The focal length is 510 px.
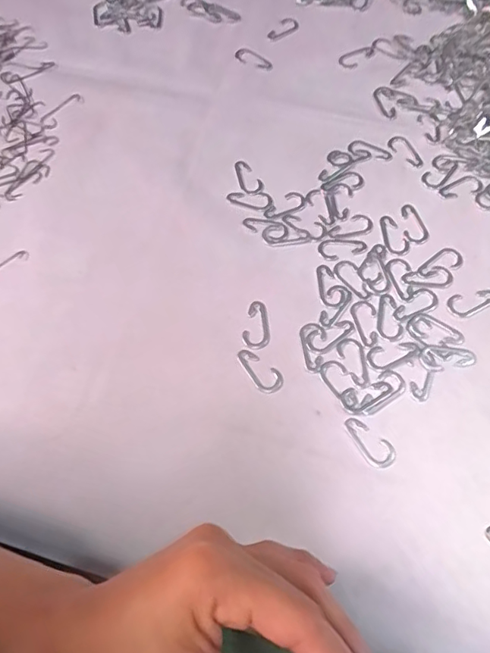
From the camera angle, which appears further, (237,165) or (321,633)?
(237,165)

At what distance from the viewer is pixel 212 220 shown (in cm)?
40.6

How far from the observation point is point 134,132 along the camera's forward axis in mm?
437

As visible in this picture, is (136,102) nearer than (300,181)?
No

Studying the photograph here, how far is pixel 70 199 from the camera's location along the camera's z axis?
41.5 cm

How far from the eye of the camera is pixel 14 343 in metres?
0.36

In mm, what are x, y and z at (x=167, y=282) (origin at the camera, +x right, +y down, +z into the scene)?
(-58, -33, 378)

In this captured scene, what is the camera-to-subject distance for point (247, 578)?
18.5 centimetres

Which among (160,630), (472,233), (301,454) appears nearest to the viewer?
(160,630)

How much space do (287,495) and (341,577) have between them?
54mm

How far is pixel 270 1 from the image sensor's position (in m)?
0.51

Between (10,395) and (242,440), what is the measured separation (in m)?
0.16

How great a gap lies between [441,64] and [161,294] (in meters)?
0.33

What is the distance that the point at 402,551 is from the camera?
297mm

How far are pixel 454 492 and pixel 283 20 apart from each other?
453mm

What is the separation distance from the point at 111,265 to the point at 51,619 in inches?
9.80

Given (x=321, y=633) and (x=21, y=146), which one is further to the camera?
(x=21, y=146)

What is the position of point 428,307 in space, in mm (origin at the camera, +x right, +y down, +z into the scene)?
(132, -13, 364)

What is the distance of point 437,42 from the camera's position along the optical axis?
47.2 centimetres

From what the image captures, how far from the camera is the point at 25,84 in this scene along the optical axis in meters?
0.47

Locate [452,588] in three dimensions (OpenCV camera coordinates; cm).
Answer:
(11.8, 14.9, 28.8)

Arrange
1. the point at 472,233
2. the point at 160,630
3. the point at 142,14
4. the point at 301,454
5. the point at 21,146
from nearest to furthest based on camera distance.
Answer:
the point at 160,630 < the point at 301,454 < the point at 472,233 < the point at 21,146 < the point at 142,14

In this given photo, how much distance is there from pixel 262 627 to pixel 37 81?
19.29 inches
